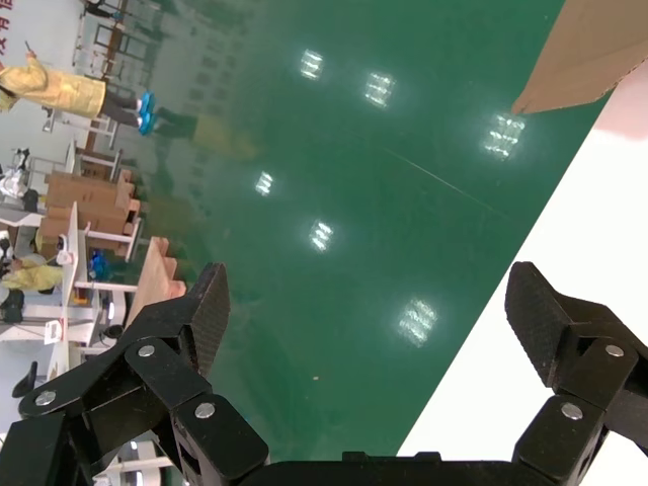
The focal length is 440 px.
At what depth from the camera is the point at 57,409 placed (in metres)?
0.091

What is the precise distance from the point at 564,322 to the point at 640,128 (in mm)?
255

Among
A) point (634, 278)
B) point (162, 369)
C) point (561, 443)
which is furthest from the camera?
point (634, 278)

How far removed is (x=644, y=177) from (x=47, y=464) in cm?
34.3

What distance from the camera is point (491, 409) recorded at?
0.350m

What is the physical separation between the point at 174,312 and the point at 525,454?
0.311 feet

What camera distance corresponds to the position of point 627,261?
0.284 meters

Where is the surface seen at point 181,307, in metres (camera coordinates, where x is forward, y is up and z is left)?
(0.128, -0.019, 0.041)

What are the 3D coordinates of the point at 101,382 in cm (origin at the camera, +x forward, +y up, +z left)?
(10.1, -3.1, 5.0)

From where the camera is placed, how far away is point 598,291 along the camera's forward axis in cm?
29.6

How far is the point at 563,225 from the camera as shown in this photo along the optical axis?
0.323 metres

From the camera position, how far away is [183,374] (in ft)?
0.319

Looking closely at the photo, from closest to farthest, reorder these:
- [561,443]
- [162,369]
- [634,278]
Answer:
[561,443] → [162,369] → [634,278]

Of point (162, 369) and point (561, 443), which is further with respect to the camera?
point (162, 369)

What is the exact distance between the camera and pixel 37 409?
0.299ft

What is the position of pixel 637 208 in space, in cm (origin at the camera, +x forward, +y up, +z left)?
(28.4, 2.3, -21.0)

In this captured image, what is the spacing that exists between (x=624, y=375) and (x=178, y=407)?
0.307 ft

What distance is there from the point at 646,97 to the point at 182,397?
0.346 meters

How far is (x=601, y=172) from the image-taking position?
0.307 meters

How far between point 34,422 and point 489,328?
33.7cm

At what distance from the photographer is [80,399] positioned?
0.307 feet

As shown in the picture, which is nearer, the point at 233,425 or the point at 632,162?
the point at 233,425

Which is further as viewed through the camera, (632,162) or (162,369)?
(632,162)
